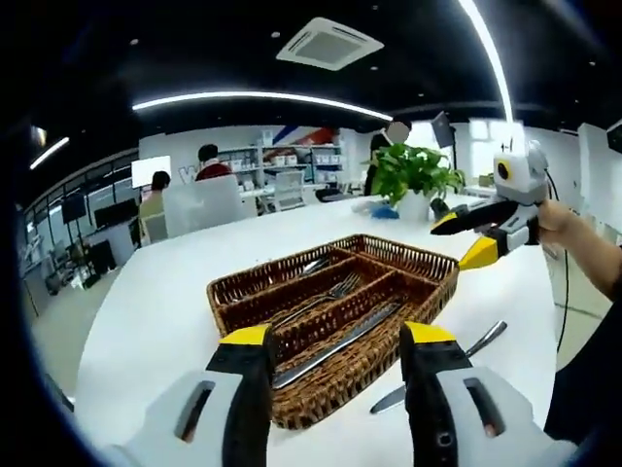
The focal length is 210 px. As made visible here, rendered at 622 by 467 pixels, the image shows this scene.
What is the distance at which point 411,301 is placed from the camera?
28.8 cm

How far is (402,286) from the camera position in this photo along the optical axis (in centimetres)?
30.0

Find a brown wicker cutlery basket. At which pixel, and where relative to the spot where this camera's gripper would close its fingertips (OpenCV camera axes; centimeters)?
(321, 404), offset (-0.5, 8.1, 0.1)

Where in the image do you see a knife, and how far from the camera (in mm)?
(340,342), 223 mm

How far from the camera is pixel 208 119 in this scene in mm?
3306

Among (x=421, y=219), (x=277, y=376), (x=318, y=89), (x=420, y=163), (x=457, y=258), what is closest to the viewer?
(x=277, y=376)

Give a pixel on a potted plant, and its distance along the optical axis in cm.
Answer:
[413,175], 64.4 cm

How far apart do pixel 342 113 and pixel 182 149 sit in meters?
3.861

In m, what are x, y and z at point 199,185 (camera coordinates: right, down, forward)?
(-0.679, -0.280, 0.880)

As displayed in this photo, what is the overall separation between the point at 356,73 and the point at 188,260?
3.516 meters

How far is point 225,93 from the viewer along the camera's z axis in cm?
244.9

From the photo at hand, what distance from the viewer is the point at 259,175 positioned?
164.75 inches

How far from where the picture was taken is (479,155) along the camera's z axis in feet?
11.028

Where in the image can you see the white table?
[146, 311]

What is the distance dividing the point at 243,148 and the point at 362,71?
114.83 inches

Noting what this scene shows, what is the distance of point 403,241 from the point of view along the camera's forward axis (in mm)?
557

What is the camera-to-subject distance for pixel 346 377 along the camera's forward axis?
0.448ft

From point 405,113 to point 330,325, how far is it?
5.075 m

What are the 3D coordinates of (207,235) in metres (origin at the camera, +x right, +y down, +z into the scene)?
(-0.519, -0.015, 0.752)

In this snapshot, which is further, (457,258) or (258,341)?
(457,258)

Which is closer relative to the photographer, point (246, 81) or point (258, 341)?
point (258, 341)
